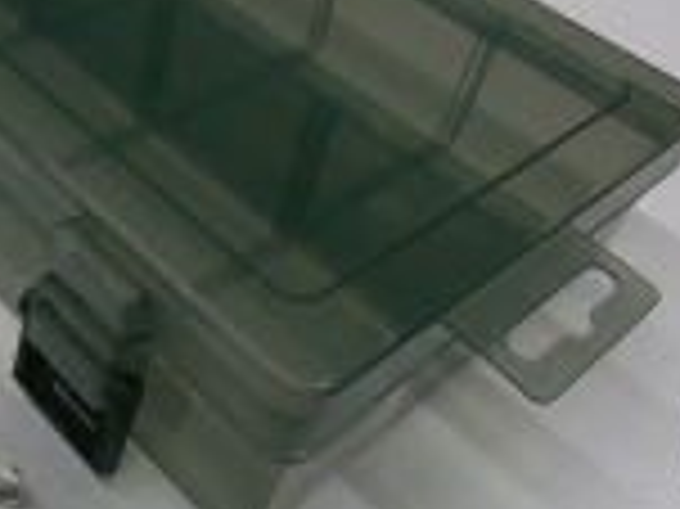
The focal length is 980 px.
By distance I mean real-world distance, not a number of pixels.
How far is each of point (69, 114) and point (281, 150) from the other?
6.1 cm

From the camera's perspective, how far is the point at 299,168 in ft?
0.69

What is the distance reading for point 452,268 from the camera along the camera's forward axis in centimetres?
16.9

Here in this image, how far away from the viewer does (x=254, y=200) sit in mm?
226

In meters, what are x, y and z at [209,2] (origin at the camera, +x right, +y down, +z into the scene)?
(-0.040, -0.076, 0.292)

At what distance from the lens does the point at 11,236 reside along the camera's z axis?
17.6 cm

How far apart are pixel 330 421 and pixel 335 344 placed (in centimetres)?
1.1

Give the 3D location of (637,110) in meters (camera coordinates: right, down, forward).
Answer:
(0.063, -0.032, 0.230)

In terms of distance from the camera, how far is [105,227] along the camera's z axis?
0.15m

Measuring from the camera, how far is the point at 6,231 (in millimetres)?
176

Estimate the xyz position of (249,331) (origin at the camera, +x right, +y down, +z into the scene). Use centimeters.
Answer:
(-1.3, 1.1, 14.2)

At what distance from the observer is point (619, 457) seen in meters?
0.21

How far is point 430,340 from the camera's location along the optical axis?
6.26 inches

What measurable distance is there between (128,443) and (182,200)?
2.68 inches

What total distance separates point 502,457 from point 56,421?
0.09 metres

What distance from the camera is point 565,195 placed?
7.69 inches

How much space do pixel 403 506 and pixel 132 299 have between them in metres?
0.07
